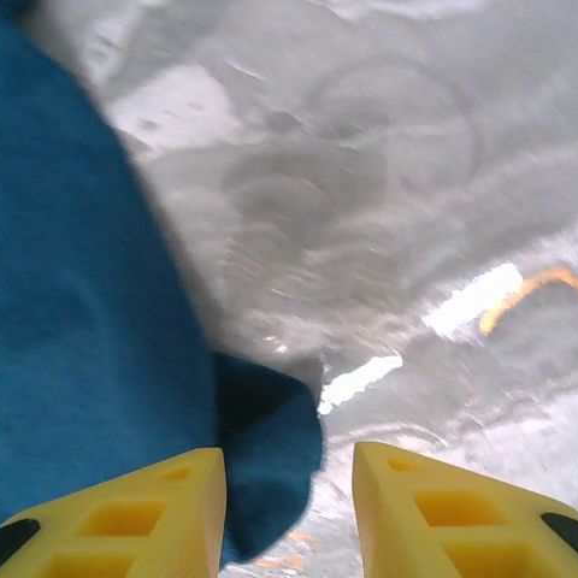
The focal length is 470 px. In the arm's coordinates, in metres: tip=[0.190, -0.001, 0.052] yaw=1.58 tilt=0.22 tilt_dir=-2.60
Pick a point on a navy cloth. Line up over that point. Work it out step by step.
Navy cloth: pixel (58, 370)
Where the gripper would land: (304, 377)
Offset right in the picture ≈ -0.068 m
Offset up in the picture ≈ 0.005 m
Picture right, in the arm's axes = (cos(yaw), sin(yaw)) = (cos(1.58), sin(1.58)) = (-0.009, 1.000)
Picture up, in the arm's axes = (-sin(yaw), cos(yaw)) = (-1.000, -0.009)
Move = offset right × picture right + offset up × picture up = -0.068 × (-0.009, 1.000) + 0.005 × (-1.000, -0.009) = (-0.004, -0.068) m
New position = tip + move = (0.190, -0.001) + (-0.004, -0.068) = (0.186, -0.069) m
Distance to move = √((-0.004)² + (-0.068)²) = 0.068 m
Already lined up (within 0.02 m)? 0.068 ≥ 0.02, so no
